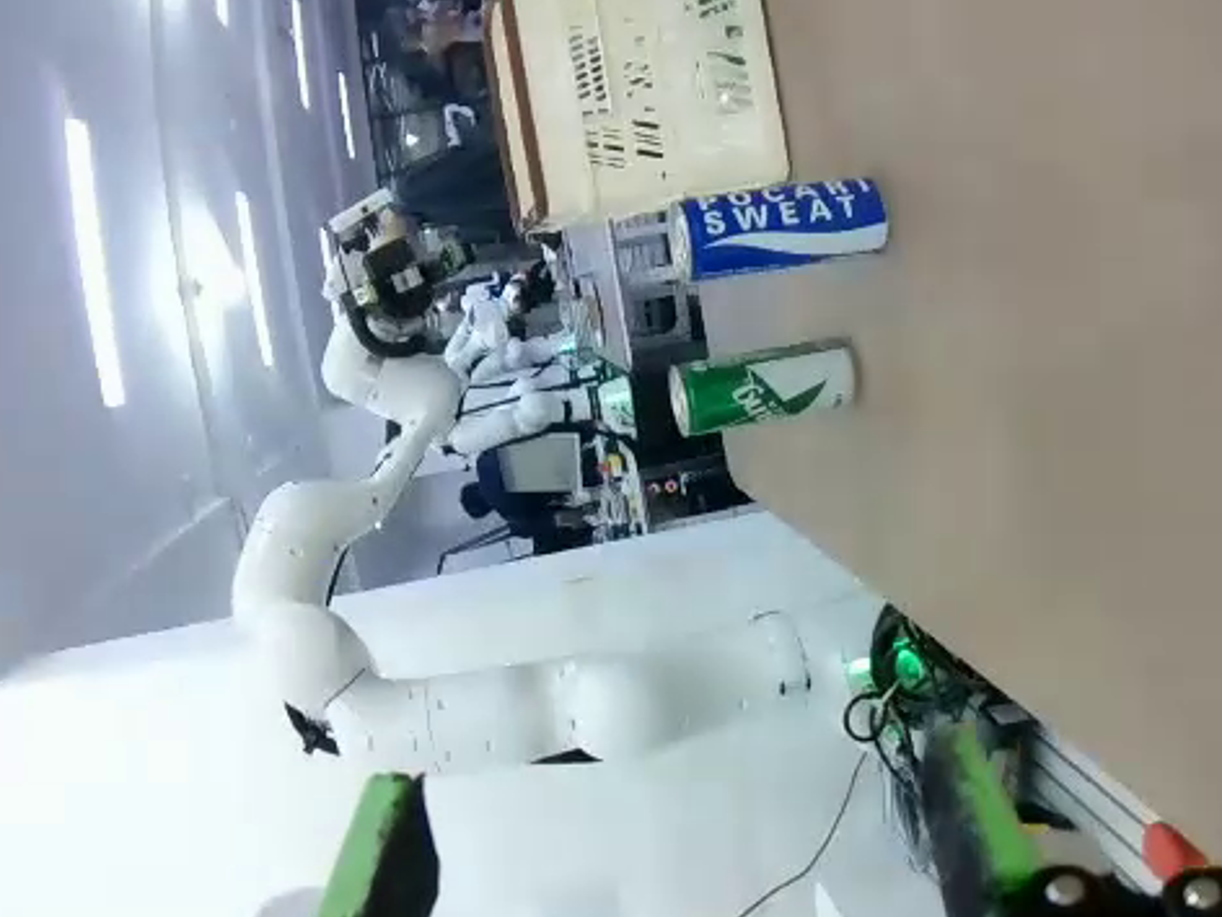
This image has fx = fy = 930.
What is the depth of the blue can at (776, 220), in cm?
58.3
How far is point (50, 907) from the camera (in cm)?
186.2
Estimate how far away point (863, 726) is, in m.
0.951
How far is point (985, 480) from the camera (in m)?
0.520
